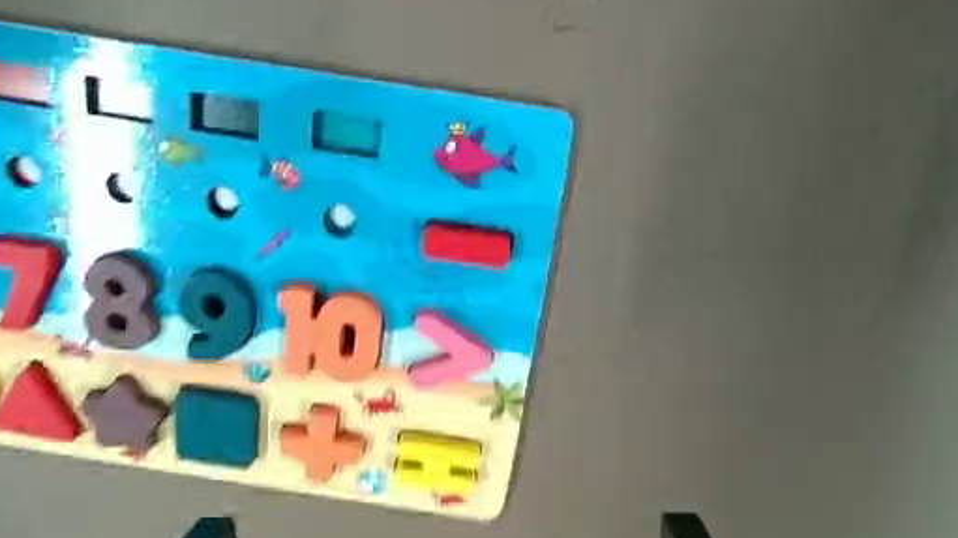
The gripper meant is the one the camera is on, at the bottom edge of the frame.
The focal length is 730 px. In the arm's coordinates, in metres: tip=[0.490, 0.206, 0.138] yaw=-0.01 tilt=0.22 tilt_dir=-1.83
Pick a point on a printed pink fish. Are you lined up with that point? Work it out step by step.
Printed pink fish: at (462, 158)
Where the gripper would land: (493, 292)
Error right in the picture ~ -0.011 m
Error up in the picture ~ 0.053 m
Picture right, in the arm's axes = (cos(yaw), sin(yaw)) = (cos(-0.01), sin(-0.01)) = (1.000, -0.010)
Picture up, in the arm's axes = (-sin(yaw), cos(yaw)) = (0.010, 1.000)
Move = error right * picture right + error up * picture up = -0.011 * (1.000, -0.010) + 0.053 * (0.010, 1.000) = (-0.010, 0.053) m
New position = tip + move = (0.490, 0.206) + (-0.010, 0.053) = (0.480, 0.259) m
Length of the move = sqrt((-0.010)**2 + 0.053**2) = 0.054 m
Lined up (within 0.02 m)? 0.054 >= 0.02, so no
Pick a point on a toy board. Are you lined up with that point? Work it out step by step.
Toy board: at (179, 261)
Where the gripper would land: (493, 292)
Error right in the picture ~ -0.125 m
Error up in the picture ~ 0.012 m
Picture right, in the arm's axes = (cos(yaw), sin(yaw)) = (cos(-0.01), sin(-0.01)) = (1.000, -0.010)
Picture up, in the arm's axes = (-sin(yaw), cos(yaw)) = (0.010, 1.000)
Move = error right * picture right + error up * picture up = -0.125 * (1.000, -0.010) + 0.012 * (0.010, 1.000) = (-0.125, 0.013) m
New position = tip + move = (0.490, 0.206) + (-0.125, 0.013) = (0.365, 0.219) m
Length of the move = sqrt((-0.125)**2 + 0.013**2) = 0.126 m
Lined up (within 0.02 m)? 0.126 >= 0.02, so no
